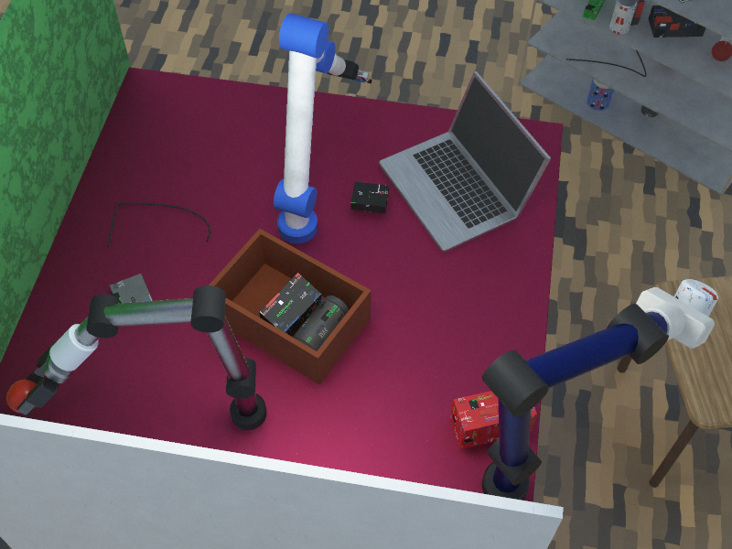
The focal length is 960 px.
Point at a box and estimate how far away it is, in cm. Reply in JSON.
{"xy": [291, 305], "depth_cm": 205.4}
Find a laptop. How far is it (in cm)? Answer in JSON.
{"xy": [469, 170], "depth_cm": 240.7}
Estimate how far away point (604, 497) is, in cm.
280.6
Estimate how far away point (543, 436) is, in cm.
291.0
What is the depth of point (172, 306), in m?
1.70
